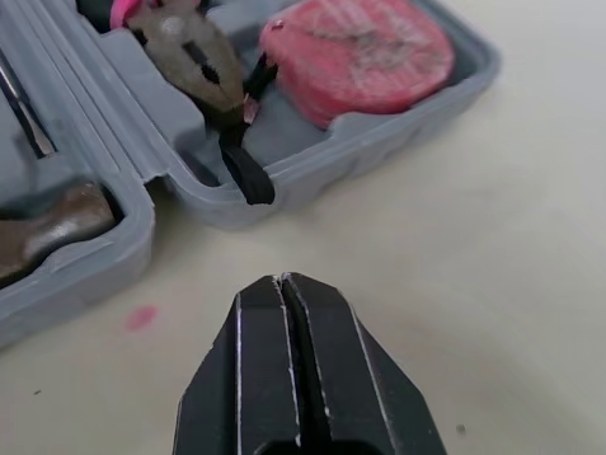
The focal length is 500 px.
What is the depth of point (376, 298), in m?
0.144
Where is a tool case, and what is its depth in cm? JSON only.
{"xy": [123, 129], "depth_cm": 14.6}
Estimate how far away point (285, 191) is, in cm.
14.1
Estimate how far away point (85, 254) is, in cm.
12.5
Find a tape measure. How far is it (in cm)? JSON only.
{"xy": [352, 48], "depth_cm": 16.6}
